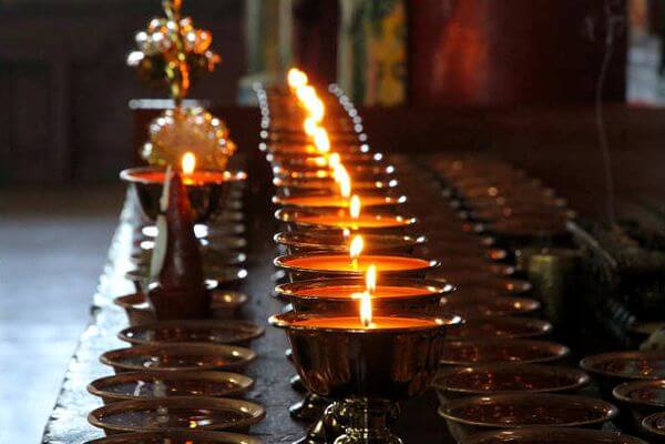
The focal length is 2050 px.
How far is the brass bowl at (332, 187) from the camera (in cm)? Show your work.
Edges: (274, 187), (398, 184)
Real span ≈ 22.4 cm
Span in the image = √((398 − 274)² + (187 − 184)²) = 124 px
Depth = focal length × real span ÷ span in the image = 2050 × 22.4 ÷ 124 = 370.3 cm
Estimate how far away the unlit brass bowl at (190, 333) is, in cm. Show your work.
Edges: (120, 332), (263, 332)
Real span ≈ 23.2 cm
Span in the image = 263 − 120 = 143 px
Depth = focal length × real span ÷ span in the image = 2050 × 23.2 ÷ 143 = 332.6 cm
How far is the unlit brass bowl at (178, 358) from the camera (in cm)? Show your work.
Edges: (100, 357), (255, 356)
Real span ≈ 22.9 cm
Span in the image = √((255 − 100)² + (357 − 356)²) = 155 px
Depth = focal length × real span ÷ span in the image = 2050 × 22.9 ÷ 155 = 302.9 cm
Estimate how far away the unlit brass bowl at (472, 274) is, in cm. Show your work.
Edges: (432, 273), (513, 272)
Real span ≈ 15.7 cm
Span in the image = √((513 − 432)² + (273 − 272)²) = 81 px
Depth = focal length × real span ÷ span in the image = 2050 × 15.7 ÷ 81 = 397.3 cm
